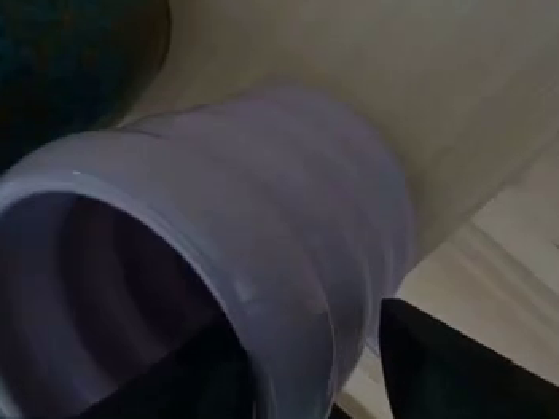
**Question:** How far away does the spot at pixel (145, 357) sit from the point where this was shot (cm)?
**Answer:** The spot at pixel (145, 357) has a depth from the camera of 13.2 centimetres.

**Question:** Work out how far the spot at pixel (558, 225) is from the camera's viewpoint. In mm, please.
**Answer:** From where the picture was taken, the spot at pixel (558, 225) is about 289 millimetres away.

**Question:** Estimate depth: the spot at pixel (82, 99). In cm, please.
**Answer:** Measured from the camera, the spot at pixel (82, 99) is 13.6 centimetres away.

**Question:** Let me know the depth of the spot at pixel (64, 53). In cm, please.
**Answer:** The camera is separated from the spot at pixel (64, 53) by 12.4 centimetres.

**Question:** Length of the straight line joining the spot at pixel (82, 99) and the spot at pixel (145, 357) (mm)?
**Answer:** The vector from the spot at pixel (82, 99) to the spot at pixel (145, 357) has a length of 69 millimetres.

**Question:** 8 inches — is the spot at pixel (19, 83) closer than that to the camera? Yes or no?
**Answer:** Yes.

